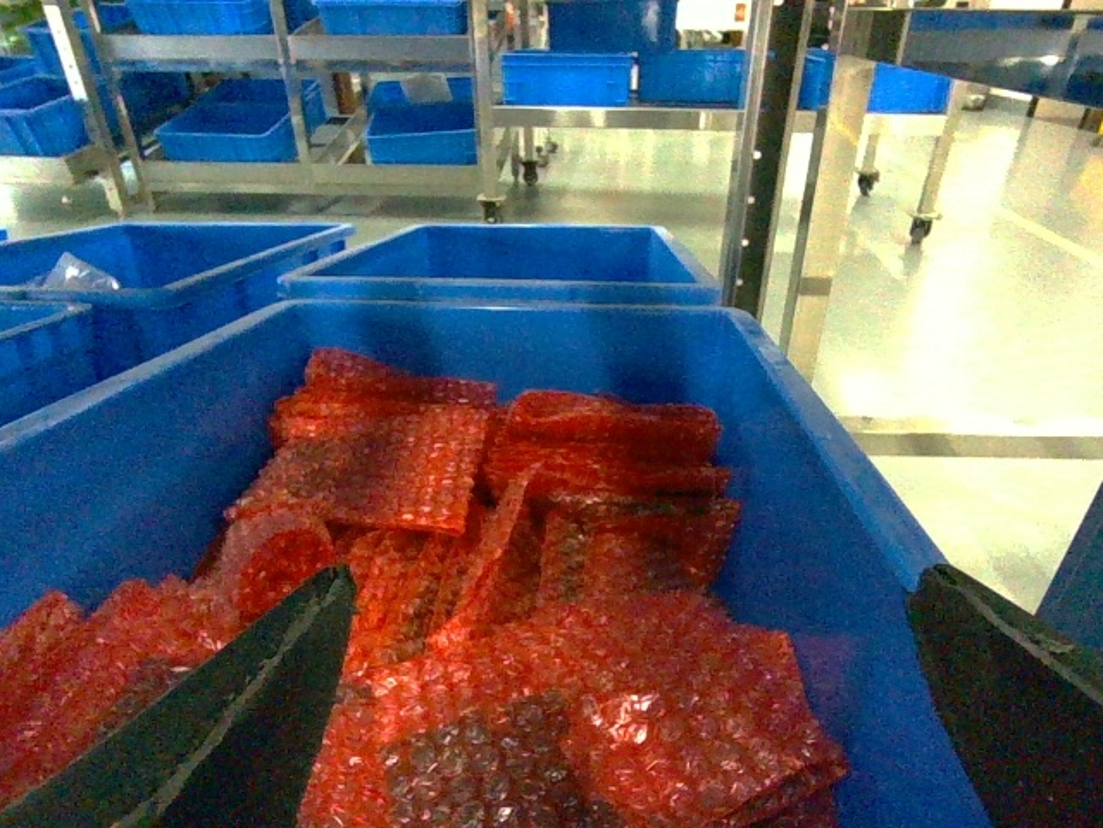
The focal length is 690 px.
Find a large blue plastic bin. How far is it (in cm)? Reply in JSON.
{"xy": [435, 263], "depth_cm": 96.2}
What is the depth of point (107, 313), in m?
0.537
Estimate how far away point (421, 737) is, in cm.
23.3
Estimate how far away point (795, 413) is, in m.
0.315
